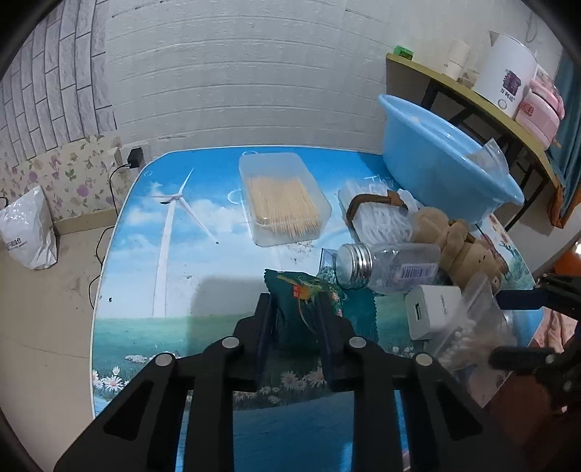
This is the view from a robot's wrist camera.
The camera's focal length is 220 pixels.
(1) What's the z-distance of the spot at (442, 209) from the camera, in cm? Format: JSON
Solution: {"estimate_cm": 22.1}
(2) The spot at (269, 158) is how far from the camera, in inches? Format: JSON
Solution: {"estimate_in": 7.8}
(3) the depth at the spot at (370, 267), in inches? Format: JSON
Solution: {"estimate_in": 5.4}
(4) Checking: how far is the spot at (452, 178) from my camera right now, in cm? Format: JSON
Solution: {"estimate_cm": 17.8}
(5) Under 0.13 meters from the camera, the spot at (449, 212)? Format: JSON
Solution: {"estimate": false}
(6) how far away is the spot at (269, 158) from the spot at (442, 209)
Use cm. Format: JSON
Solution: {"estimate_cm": 20.5}
